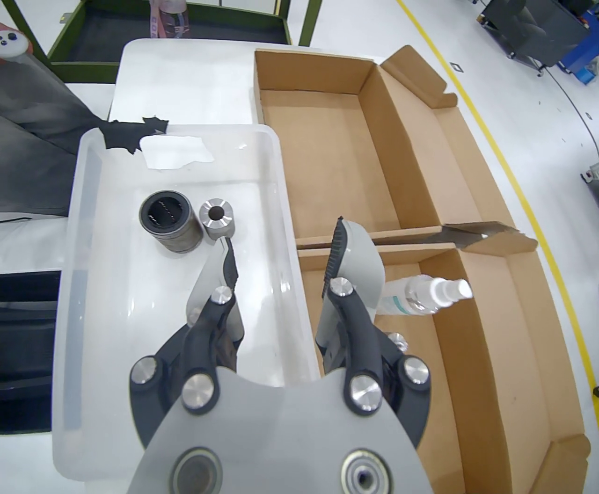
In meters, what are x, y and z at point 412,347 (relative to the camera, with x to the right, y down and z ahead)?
(0.163, 0.148, 0.291)

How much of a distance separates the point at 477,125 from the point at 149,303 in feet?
7.026

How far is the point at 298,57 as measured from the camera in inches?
13.71

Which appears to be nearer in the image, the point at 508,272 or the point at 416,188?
the point at 416,188

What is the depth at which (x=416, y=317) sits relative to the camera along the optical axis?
307 millimetres

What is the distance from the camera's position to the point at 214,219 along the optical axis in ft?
0.889

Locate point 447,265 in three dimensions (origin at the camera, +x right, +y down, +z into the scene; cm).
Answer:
(20.8, 3.6, 28.9)

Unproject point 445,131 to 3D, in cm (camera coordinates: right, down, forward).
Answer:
(33.7, -23.1, 46.5)

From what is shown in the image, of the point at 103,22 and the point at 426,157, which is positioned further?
the point at 103,22

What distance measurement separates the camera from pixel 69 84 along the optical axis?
548 millimetres

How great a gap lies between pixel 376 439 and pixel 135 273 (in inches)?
11.91

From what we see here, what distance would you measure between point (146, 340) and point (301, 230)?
9.04 inches

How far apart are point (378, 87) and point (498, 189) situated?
0.313m

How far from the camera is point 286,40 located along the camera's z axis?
0.693 m

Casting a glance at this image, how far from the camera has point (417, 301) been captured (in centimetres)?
21.2

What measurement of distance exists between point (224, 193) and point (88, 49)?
730 mm

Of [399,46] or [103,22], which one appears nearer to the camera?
[103,22]

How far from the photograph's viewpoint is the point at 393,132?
353 millimetres

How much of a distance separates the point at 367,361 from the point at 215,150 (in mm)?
271

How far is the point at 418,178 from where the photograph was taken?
1.028 feet

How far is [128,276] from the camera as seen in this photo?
26.5cm

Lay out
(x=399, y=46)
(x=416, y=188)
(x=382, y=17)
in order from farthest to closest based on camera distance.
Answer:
(x=382, y=17), (x=399, y=46), (x=416, y=188)

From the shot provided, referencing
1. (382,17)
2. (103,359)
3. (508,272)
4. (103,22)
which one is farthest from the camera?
(382,17)
